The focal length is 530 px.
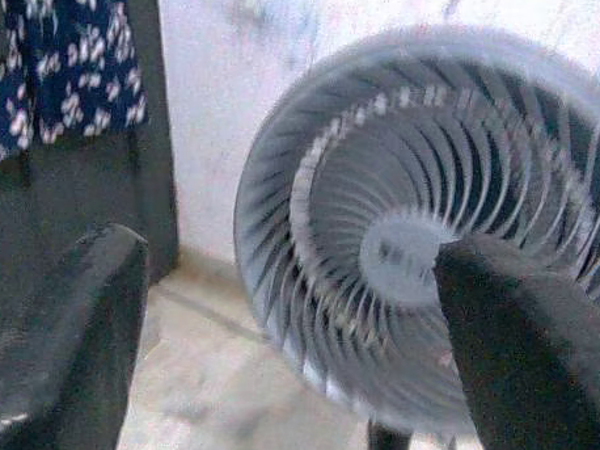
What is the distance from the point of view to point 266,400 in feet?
3.456

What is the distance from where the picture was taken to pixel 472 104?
302 millimetres

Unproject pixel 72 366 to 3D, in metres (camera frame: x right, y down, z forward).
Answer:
(-0.027, 0.017, 0.061)

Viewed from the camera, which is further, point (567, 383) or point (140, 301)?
point (140, 301)

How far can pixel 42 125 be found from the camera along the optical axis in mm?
913

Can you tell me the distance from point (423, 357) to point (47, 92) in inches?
32.76

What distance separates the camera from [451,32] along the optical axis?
11.86 inches

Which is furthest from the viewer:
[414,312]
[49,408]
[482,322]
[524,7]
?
[524,7]

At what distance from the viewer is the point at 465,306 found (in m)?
0.093

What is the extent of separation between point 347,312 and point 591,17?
77.5 cm

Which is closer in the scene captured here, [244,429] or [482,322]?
[482,322]

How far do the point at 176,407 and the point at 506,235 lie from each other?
2.883 feet

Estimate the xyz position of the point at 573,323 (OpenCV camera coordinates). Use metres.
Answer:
(0.035, 0.013, 0.071)

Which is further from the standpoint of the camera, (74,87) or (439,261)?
(74,87)

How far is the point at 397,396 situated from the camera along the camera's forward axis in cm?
36.4

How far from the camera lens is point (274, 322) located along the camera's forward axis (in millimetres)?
387

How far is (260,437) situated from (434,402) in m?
0.698

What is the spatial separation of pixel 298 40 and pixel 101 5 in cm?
39.3

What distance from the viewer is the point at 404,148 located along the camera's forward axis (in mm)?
323

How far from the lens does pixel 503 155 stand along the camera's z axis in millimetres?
303

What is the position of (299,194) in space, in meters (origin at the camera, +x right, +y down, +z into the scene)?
(-0.001, -0.021, 0.369)

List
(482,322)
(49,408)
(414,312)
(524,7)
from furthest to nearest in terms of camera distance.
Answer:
(524,7) → (414,312) → (482,322) → (49,408)

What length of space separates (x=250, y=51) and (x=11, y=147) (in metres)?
0.543
